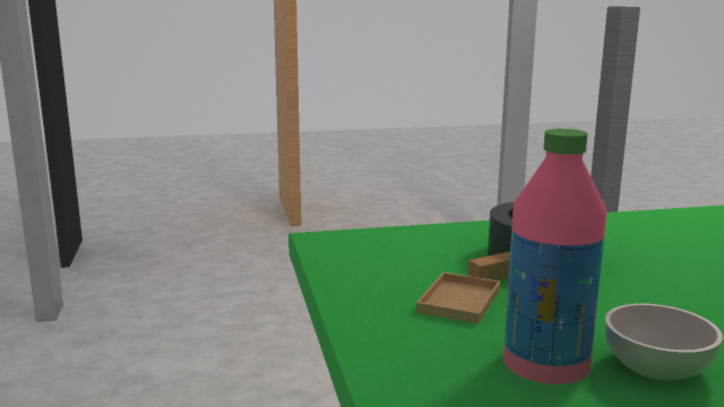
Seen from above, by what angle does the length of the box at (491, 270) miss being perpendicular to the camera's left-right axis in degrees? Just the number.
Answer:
61
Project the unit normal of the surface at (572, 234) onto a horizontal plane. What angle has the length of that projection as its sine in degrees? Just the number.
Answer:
90
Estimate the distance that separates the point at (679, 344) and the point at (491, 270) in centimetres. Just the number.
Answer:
19.6
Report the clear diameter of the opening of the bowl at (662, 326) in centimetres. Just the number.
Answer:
7.7
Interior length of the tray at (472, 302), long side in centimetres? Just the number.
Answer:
7.7
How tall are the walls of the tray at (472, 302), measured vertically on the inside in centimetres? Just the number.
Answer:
0.8
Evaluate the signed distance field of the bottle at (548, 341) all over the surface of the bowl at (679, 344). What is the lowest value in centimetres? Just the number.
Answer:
1.0
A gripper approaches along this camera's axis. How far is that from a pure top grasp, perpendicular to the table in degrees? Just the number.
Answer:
74
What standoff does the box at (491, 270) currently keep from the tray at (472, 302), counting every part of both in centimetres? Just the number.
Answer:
0.5
